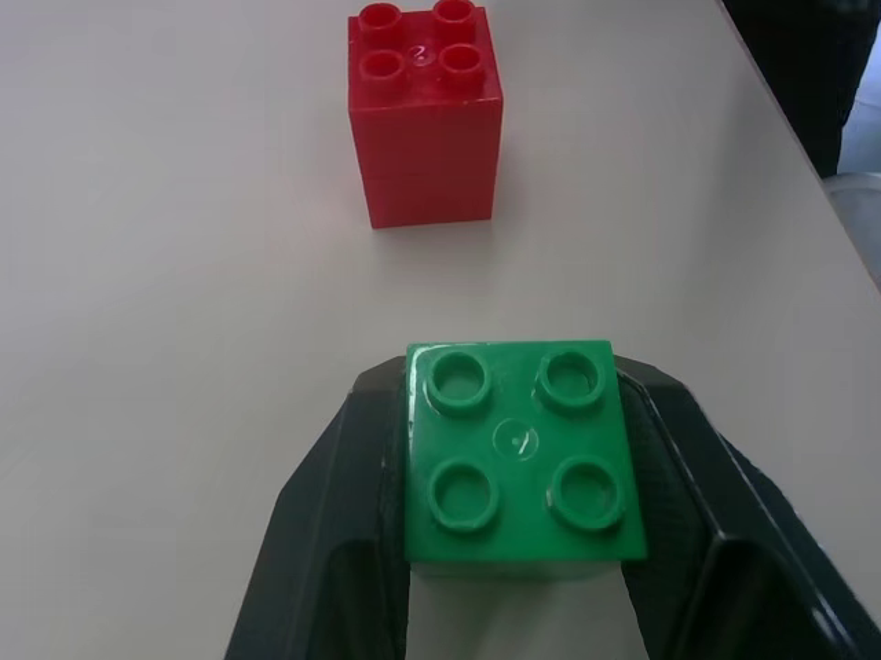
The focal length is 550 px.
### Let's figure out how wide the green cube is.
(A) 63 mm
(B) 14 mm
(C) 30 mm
C

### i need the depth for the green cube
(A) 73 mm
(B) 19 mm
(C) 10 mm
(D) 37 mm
A

